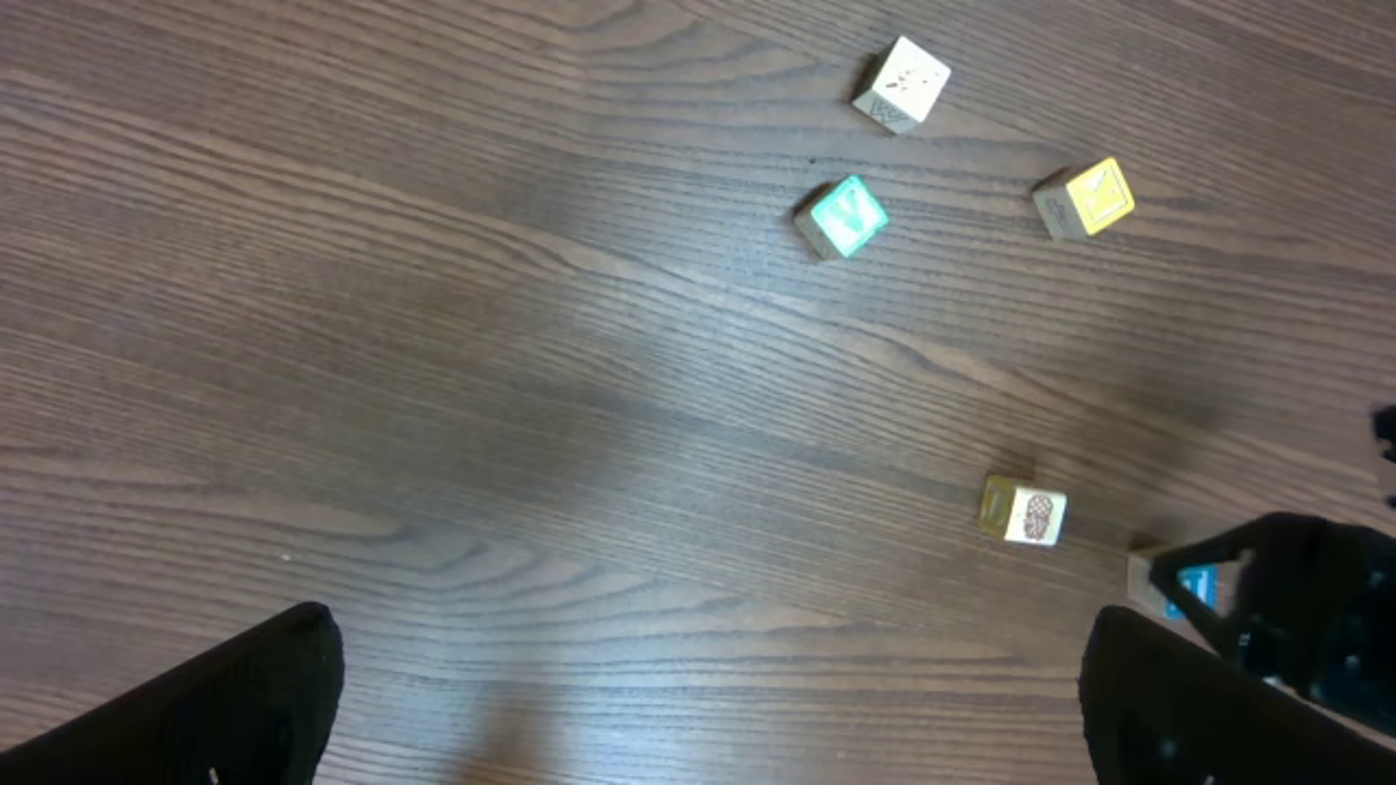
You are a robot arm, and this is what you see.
Could you tell me whether the block @ (899,90) would fit into a gap 8 cm wide?
1. No 2. Yes

2

What distance separates the block @ (899,90) from the camera?
1. 21.8 cm 2. 9.1 cm 3. 14.1 cm 4. 33.7 cm

4

